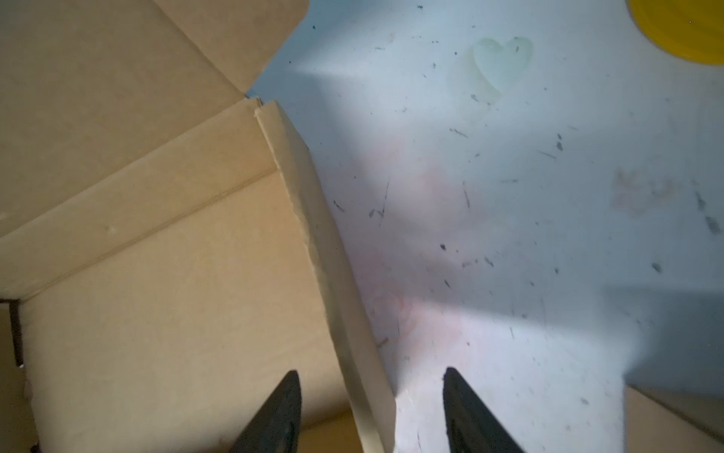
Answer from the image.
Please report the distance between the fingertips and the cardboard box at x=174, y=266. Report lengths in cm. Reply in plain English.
The Euclidean distance from the gripper fingertips to the cardboard box at x=174, y=266 is 17.0 centimeters.
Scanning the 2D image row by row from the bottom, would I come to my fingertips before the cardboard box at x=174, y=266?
Yes.
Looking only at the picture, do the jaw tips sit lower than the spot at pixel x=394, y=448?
No.
